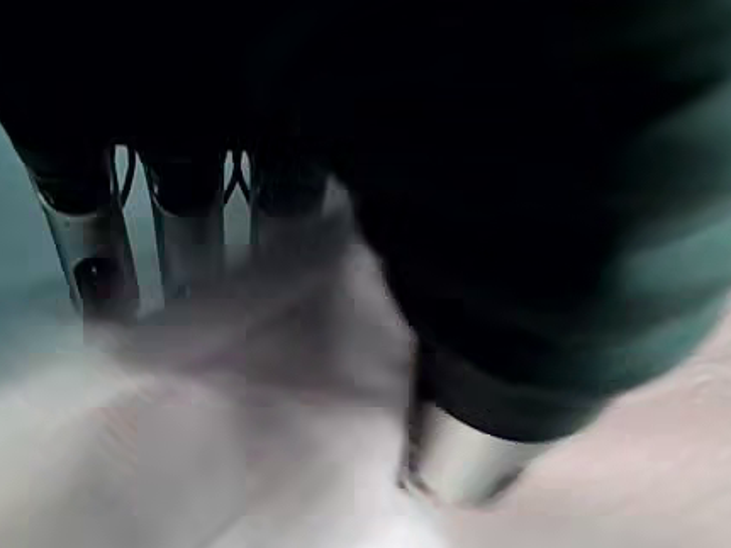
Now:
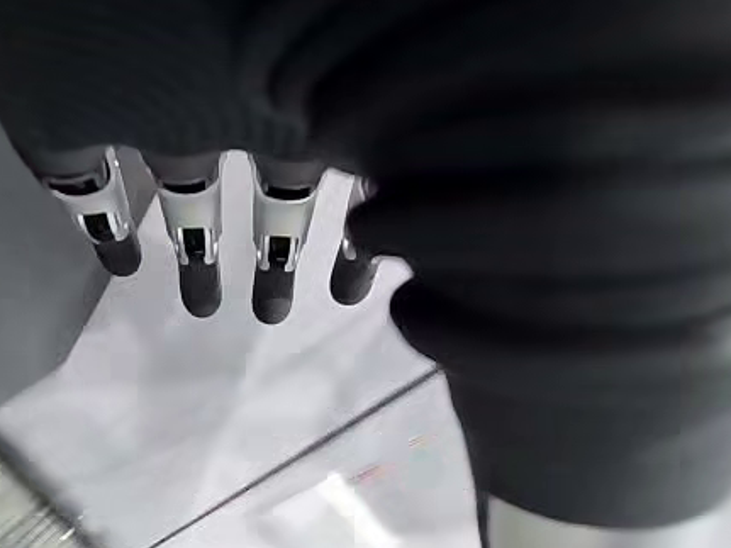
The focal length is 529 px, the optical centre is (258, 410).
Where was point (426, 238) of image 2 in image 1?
on the gripper
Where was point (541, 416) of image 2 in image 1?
on the gripper
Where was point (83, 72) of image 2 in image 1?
on the gripper
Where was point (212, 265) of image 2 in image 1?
moved
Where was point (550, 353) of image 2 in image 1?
on the gripper
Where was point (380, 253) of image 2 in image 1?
on the gripper
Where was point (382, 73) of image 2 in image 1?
on the gripper
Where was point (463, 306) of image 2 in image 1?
on the gripper
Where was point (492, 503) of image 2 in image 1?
on the gripper
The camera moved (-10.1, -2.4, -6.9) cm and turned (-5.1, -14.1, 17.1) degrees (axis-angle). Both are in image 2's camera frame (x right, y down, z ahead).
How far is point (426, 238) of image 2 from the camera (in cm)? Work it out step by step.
In image 1: it moves with the camera, so can't triangulate
Depth ≈ 6.7 cm
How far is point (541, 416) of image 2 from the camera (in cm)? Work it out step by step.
In image 1: it moves with the camera, so can't triangulate
Depth ≈ 7.3 cm
